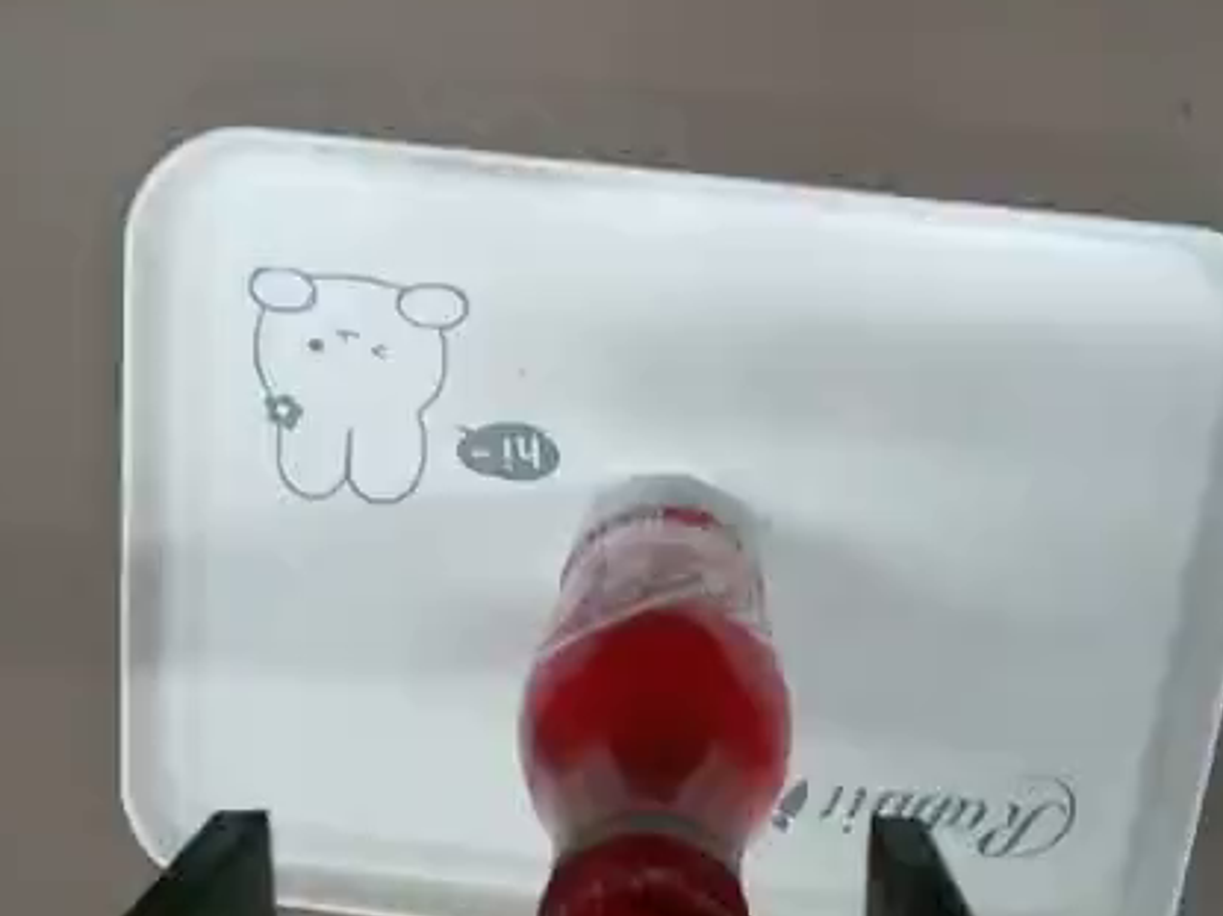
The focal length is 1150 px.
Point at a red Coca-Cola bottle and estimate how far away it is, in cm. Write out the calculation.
Position in the image: (652, 734)
Endpoints: (528, 781), (782, 781)
Apparent span = 782 - 528 = 254 px
Real span ≈ 4.3 cm
Distance from the camera = focal length × real span / apparent span = 1150 × 4.3 / 254 = 19.5 cm
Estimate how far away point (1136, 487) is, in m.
0.309
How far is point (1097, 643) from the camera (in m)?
0.318
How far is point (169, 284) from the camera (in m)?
0.309
